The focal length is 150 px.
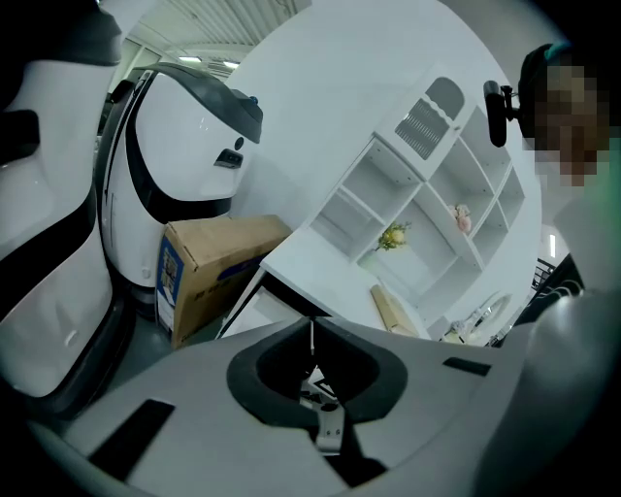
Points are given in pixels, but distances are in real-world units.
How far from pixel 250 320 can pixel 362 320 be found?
0.988ft

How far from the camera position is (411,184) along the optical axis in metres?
0.61

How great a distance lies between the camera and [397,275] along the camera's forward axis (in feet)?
3.19

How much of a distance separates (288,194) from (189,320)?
83.8 cm

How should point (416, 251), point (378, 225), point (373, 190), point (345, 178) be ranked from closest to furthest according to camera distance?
point (345, 178) → point (378, 225) → point (373, 190) → point (416, 251)

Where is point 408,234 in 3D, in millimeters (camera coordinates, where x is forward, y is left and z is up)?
(880, -642, 93)

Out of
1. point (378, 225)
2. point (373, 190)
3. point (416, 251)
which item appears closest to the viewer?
point (378, 225)

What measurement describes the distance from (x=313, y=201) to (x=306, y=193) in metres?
0.07

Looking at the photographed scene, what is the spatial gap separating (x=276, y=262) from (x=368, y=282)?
0.56 metres

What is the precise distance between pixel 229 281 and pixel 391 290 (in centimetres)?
99.1

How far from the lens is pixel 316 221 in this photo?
0.90 m

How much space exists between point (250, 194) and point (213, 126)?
1.906ft

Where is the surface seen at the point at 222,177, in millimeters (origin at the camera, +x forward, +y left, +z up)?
(529, 380, 302)

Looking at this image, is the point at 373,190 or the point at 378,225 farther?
the point at 373,190

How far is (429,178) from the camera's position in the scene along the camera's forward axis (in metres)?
0.52

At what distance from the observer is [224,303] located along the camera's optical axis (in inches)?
26.15

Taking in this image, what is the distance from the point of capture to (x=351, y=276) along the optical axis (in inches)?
24.79

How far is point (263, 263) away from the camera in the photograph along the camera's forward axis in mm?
316

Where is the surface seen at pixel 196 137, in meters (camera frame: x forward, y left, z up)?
(0.314, 0.356, 0.341)

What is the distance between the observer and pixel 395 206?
65.4cm

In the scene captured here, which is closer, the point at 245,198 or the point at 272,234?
the point at 272,234

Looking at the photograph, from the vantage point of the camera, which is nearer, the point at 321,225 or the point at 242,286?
the point at 242,286

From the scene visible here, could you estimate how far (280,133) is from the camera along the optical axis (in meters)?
0.76
